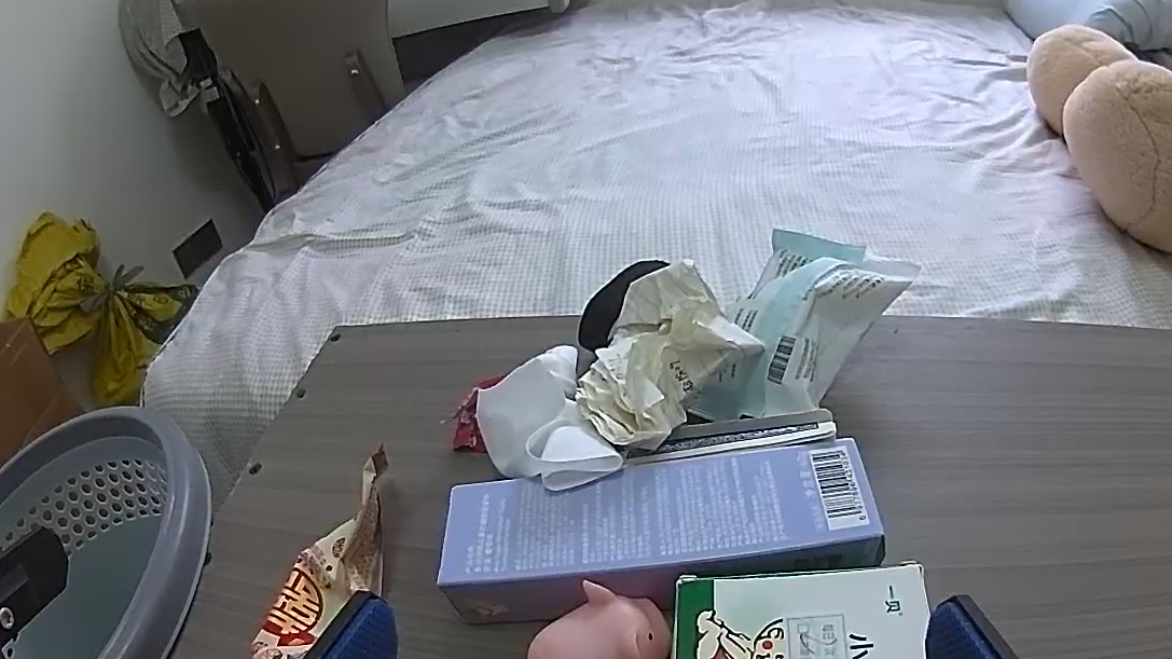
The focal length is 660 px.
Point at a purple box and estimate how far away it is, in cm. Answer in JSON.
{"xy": [521, 546], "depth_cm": 21.9}
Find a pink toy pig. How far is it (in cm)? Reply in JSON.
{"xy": [605, 647], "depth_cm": 19.7}
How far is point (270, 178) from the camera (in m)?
1.364
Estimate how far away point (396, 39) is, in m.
1.273
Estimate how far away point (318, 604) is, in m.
0.229
